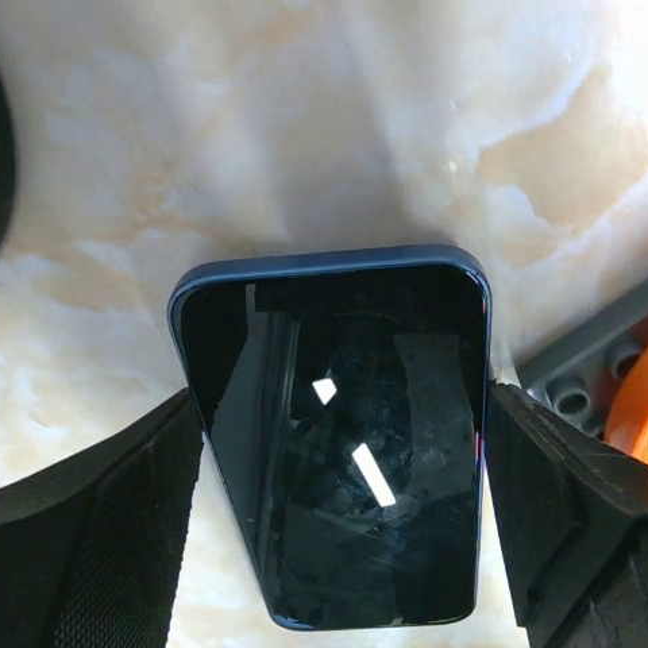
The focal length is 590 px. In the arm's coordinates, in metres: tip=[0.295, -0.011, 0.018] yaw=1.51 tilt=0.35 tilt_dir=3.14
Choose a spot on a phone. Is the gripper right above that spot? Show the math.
Phone: at (331, 340)
Spot straight below the gripper: (351, 399)
Error right in the image ≈ -0.004 m
Error up in the image ≈ 0.021 m
Image right, in the arm's axes = (cos(yaw), sin(yaw)) = (cos(1.51), sin(1.51)) = (0.061, 0.998)
Image up, in the arm's axes = (-sin(yaw), cos(yaw)) = (-0.998, 0.061)
Move = error right × image right + error up × image up = -0.004 × (0.061, 0.998) + 0.021 × (-0.998, 0.061) = (-0.021, -0.003) m
New position = tip + move = (0.295, -0.011) + (-0.021, -0.003) = (0.274, -0.014) m
Distance to move = √((-0.021)² + (-0.003)²) = 0.021 m
Lined up (within 0.02 m)? 0.021 ≥ 0.02, so no
